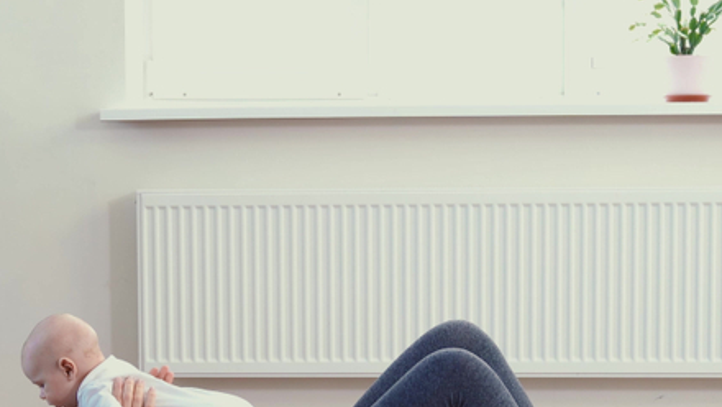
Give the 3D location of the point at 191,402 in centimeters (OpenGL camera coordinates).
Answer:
(-27, -31, -185)

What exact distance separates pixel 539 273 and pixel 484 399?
1.74 meters

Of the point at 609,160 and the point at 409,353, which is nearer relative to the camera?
the point at 409,353

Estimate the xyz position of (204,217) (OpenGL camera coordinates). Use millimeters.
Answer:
(-451, -41, -3414)

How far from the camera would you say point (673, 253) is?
135 inches

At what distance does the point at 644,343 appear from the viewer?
3436mm

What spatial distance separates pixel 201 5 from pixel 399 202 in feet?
2.89

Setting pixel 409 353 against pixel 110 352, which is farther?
pixel 110 352

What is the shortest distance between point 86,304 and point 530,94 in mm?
1490

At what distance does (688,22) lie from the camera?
3.63 metres

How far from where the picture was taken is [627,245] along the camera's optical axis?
135 inches

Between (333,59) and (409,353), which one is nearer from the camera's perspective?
(409,353)

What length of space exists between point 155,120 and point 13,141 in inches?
16.8

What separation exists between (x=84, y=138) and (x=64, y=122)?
0.25 feet

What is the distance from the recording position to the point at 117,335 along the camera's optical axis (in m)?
3.50

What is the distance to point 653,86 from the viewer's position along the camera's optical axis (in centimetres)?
373

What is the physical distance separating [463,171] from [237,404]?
1.75 metres

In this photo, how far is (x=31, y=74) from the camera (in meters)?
3.49

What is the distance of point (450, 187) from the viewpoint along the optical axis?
3521 mm

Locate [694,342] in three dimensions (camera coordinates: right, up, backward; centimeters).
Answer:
(95, -40, -343)

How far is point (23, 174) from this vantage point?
137 inches
